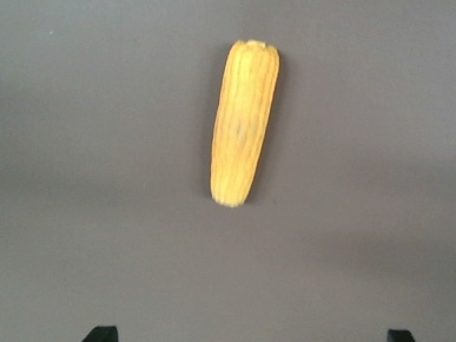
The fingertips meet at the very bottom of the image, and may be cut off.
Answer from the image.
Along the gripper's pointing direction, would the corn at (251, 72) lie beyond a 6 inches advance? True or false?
true
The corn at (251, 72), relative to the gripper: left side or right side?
left
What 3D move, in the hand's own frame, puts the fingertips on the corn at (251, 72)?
0.7 inches to the left, 4.7 inches up and 10.0 inches forward
